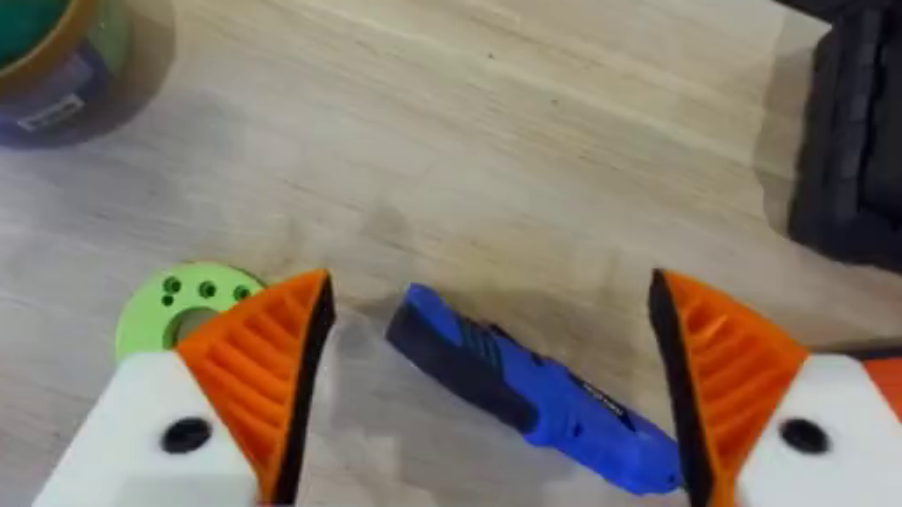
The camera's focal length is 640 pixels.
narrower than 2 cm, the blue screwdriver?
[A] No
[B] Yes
[A] No
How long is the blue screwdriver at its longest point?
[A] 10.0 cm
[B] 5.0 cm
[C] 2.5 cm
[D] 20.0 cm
[D] 20.0 cm
